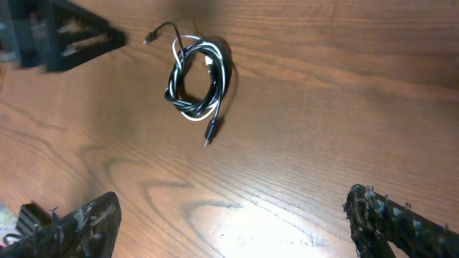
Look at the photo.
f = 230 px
| the black plug at 211,131 offset left or right (centimeters; positive means right) | -2.5 |
| the black plug at 211,131 depth from viewpoint (centimeters) | 34.1 |
